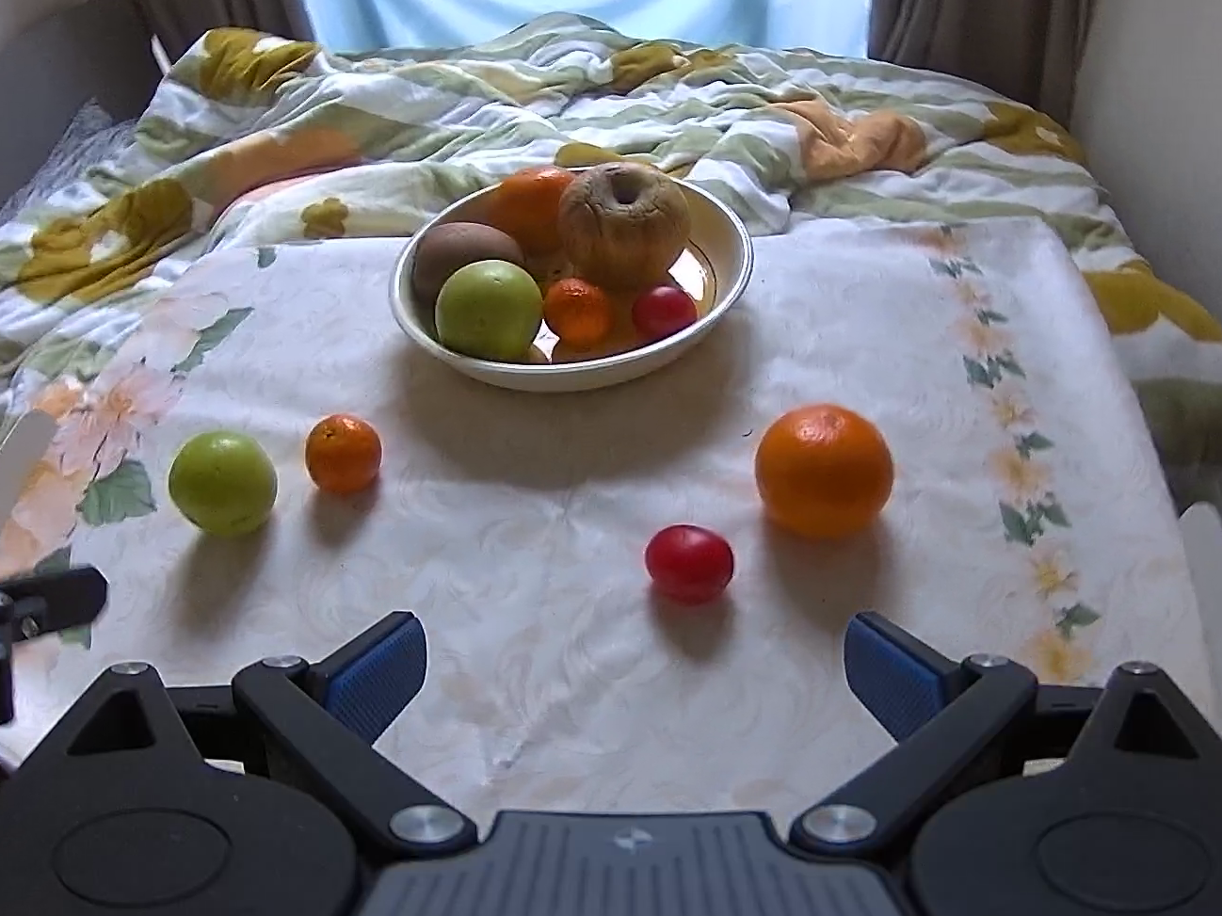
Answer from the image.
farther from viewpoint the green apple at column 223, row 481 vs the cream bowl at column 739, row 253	The cream bowl.
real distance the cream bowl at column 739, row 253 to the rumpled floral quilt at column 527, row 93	82.6 centimetres.
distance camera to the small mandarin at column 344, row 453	29.5 centimetres.
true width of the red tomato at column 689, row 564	3.4 centimetres.
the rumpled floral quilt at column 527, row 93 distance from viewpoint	100.6 centimetres.
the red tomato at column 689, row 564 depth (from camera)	25.6 centimetres.
